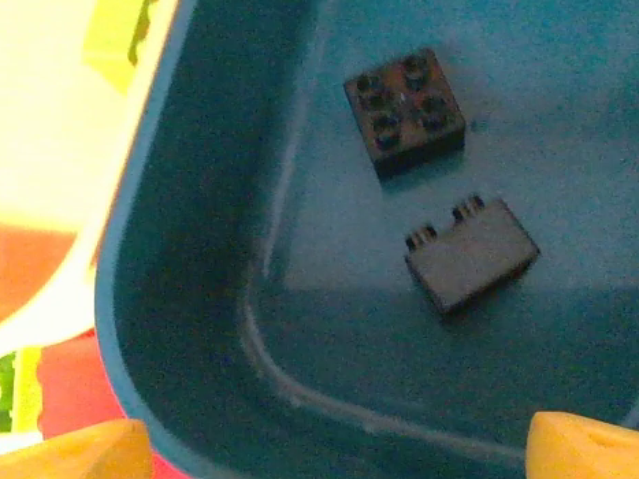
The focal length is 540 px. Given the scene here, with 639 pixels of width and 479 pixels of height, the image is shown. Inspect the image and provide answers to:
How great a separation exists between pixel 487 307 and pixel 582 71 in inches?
3.43

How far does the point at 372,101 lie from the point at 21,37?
17.2cm

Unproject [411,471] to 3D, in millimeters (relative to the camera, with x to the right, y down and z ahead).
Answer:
(26, 65, 150)

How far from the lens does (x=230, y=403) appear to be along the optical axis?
15.4 centimetres

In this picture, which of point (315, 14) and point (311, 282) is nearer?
point (311, 282)

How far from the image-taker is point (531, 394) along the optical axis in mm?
162

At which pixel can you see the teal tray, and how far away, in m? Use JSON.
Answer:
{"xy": [229, 364], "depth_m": 0.172}

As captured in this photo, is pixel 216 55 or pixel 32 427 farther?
pixel 32 427

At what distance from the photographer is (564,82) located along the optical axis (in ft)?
0.601

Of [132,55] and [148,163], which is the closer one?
[148,163]

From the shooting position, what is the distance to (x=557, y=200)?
0.174m

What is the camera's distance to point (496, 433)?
16.1 cm

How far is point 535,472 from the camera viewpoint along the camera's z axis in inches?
3.50

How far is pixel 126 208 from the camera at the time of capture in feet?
0.447

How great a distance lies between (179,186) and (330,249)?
0.191 ft

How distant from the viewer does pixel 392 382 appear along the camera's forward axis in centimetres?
17.1

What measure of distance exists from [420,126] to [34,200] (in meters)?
0.158

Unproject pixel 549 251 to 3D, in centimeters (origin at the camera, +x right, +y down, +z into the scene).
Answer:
(7.3, 0.4, 17.1)
